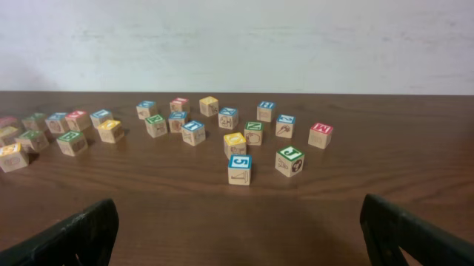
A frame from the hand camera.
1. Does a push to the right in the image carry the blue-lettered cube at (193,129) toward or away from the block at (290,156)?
Toward.
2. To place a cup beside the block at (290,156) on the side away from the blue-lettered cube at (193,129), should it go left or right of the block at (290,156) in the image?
Right.
